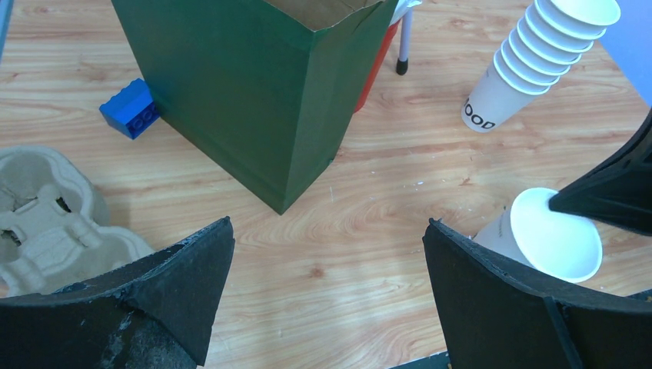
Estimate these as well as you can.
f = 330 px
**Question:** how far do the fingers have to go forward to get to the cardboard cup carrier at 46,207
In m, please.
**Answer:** 0.098

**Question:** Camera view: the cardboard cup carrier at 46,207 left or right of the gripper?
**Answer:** left

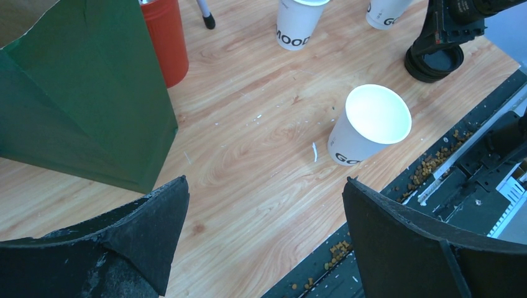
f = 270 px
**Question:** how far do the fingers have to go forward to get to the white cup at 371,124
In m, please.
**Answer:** 0.162

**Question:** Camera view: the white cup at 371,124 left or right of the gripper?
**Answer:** right

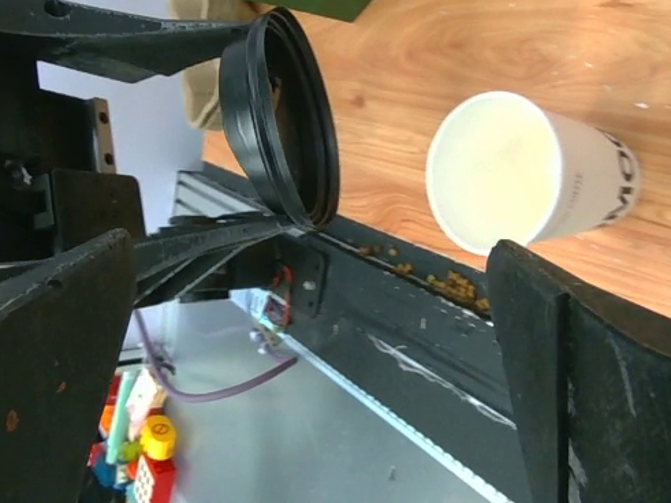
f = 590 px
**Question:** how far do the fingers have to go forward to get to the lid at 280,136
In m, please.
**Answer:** 0.065

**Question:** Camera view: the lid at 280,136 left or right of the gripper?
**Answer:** left

